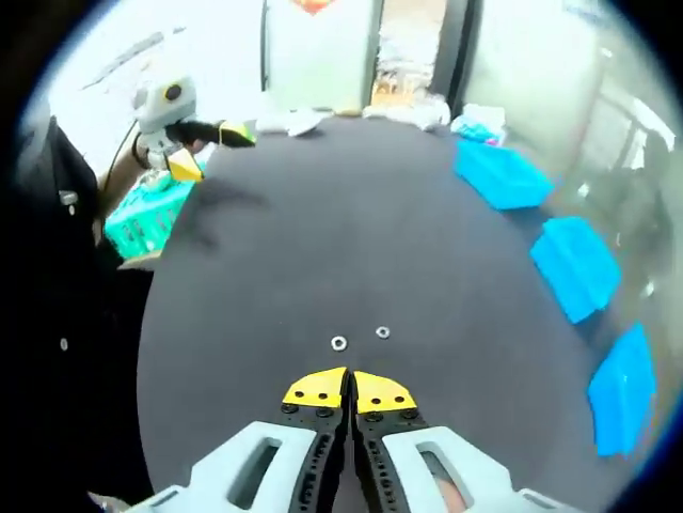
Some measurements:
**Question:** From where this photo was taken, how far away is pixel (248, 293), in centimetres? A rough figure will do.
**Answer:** The camera is 16 cm from pixel (248, 293).

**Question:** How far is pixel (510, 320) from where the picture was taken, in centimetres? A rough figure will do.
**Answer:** It's about 16 cm away.

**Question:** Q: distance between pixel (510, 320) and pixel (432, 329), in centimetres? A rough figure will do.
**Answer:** 8 cm or so.

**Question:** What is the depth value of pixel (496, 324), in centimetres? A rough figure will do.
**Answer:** I'd estimate 16 cm.

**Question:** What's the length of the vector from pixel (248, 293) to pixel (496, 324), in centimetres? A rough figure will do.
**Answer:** approx 21 cm

